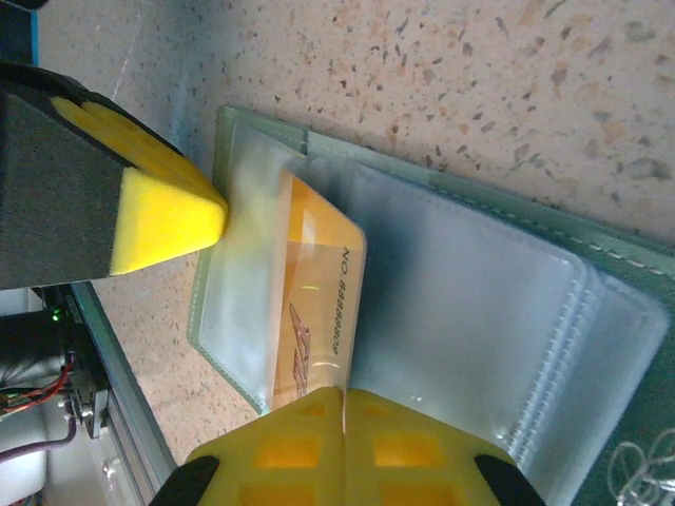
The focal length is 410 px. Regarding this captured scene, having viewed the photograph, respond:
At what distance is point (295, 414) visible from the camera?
7.7 centimetres

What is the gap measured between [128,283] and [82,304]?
150 mm

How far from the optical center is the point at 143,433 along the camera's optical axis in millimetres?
280

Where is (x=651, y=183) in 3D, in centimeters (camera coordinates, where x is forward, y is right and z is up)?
(6.5, 5.0, 1.2)

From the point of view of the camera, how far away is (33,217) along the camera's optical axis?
0.118 metres

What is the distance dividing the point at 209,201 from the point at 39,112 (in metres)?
0.052

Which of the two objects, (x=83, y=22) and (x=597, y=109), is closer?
(x=597, y=109)

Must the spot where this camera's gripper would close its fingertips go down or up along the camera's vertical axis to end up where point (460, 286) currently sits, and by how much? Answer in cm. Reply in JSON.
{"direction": "up", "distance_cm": 2.9}

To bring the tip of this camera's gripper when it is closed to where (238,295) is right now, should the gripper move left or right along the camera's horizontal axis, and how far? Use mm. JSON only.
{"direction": "left", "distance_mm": 39}

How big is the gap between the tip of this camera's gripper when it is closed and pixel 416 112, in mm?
70

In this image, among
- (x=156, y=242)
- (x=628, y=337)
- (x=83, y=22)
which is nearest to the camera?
(x=628, y=337)

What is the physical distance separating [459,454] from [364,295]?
48 millimetres

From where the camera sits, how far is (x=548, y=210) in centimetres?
7.6

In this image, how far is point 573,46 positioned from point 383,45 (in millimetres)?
45

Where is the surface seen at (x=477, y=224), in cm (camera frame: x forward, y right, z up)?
(8.2, 2.7, 0.7)

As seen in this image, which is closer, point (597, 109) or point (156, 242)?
point (597, 109)

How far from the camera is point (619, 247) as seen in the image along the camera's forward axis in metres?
0.068

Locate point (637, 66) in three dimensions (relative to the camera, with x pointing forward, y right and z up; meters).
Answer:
(0.065, 0.047, 0.030)

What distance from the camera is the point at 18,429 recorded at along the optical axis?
0.497 m

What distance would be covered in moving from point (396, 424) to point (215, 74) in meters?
0.148

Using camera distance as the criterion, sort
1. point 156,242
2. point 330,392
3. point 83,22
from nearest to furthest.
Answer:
point 330,392 → point 156,242 → point 83,22

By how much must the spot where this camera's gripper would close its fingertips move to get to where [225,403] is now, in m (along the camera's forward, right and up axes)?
(0.088, -0.051, -0.030)

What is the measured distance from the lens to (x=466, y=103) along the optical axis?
3.41 inches

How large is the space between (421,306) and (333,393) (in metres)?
0.027

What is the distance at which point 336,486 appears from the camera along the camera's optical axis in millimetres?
56

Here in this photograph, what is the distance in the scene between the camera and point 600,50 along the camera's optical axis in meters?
0.068
